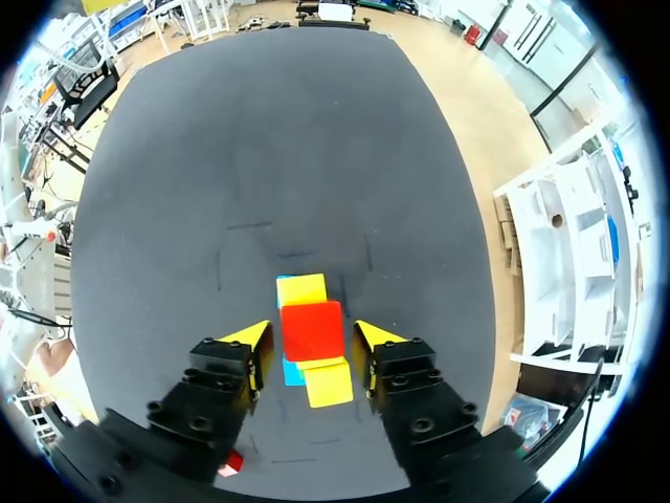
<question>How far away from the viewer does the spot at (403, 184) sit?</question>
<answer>254 millimetres.</answer>
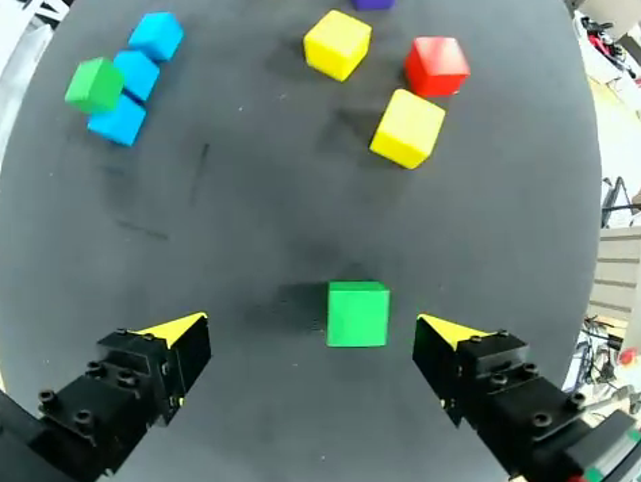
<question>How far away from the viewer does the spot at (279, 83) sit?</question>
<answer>169 millimetres.</answer>
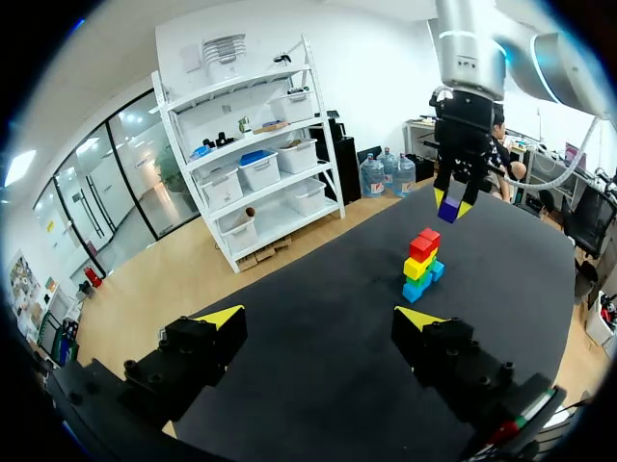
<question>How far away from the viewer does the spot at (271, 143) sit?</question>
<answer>1705 millimetres.</answer>
